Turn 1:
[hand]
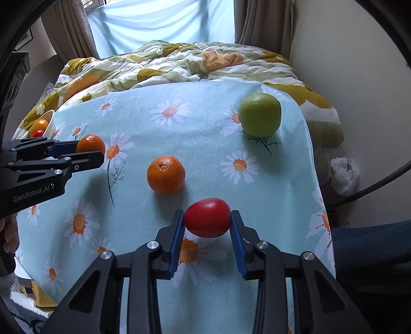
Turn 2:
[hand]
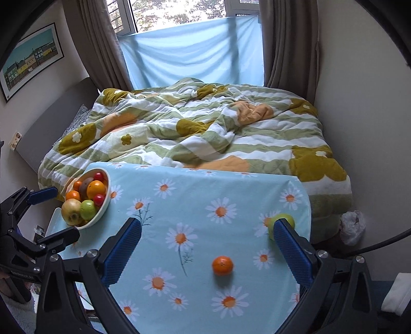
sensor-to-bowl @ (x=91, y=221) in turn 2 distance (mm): 292
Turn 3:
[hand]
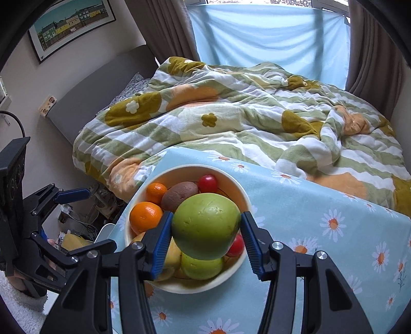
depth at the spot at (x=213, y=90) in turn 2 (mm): 1011
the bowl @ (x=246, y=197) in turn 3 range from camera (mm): 210
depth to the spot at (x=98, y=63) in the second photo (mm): 958
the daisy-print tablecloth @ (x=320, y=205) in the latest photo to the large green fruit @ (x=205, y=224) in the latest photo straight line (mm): 221
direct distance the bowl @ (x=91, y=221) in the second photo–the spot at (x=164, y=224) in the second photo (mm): 186
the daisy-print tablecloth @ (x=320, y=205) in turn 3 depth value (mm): 206
